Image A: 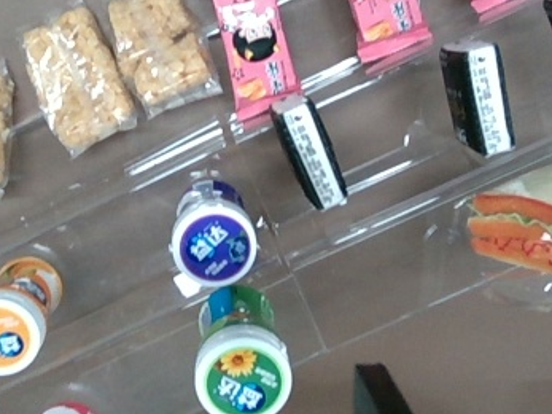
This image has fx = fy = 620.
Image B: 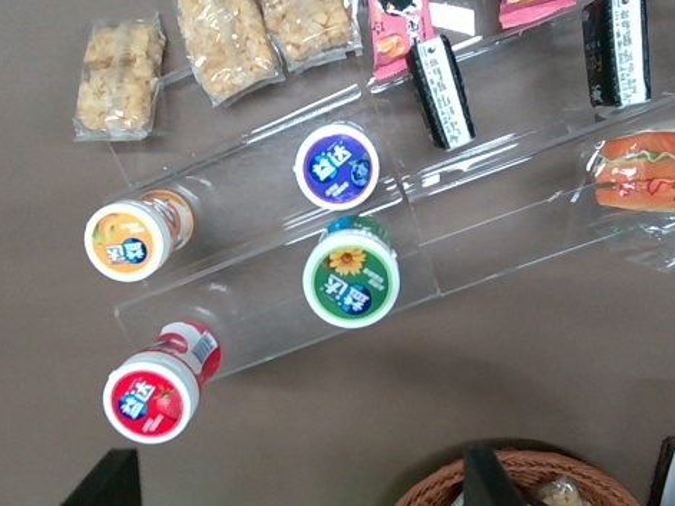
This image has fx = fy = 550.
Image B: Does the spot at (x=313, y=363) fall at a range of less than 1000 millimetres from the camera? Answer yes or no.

Yes.

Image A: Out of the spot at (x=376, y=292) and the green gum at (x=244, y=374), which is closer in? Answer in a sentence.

The green gum at (x=244, y=374) is closer.

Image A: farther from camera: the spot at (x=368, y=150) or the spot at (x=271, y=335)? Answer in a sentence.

That would be the spot at (x=368, y=150).

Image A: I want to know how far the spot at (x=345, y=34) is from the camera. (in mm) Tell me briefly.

535 millimetres, roughly.

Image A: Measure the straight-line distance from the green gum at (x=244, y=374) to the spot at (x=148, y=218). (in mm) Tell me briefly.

Straight line: 242 millimetres.

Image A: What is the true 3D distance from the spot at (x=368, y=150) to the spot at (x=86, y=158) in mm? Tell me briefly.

~254 millimetres

